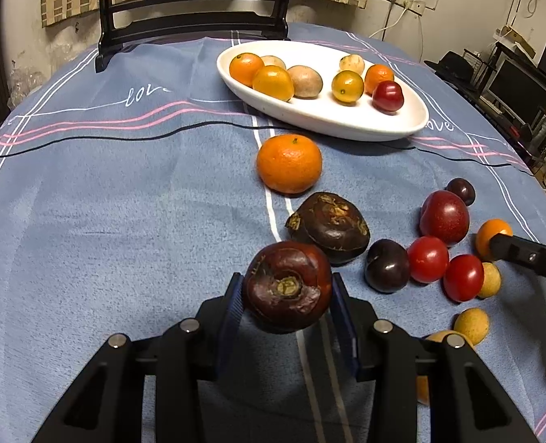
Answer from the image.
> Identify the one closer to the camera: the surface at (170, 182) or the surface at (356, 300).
surface at (356, 300)
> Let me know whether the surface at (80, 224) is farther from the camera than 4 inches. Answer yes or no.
yes
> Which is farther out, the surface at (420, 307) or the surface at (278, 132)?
surface at (278, 132)
